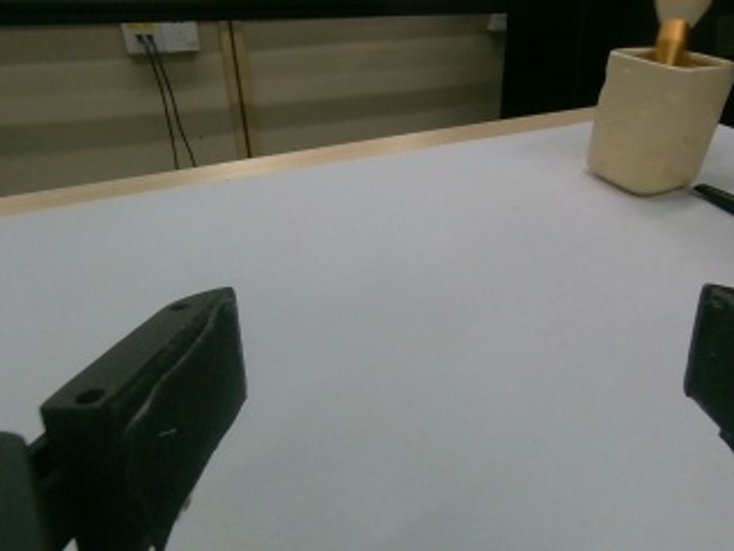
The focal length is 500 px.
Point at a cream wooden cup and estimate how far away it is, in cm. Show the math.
Location: (664, 99)
Endpoints: (638, 194), (671, 68)
Size in the image = √((671 - 638)² + (194 - 68)²) = 130 px
True size ≈ 10.4 cm
Distance = focal length · true size / size in the image = 500 · 10.4 / 130 = 40.0 cm
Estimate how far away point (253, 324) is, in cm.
27.9
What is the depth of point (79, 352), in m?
0.256
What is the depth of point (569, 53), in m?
1.355
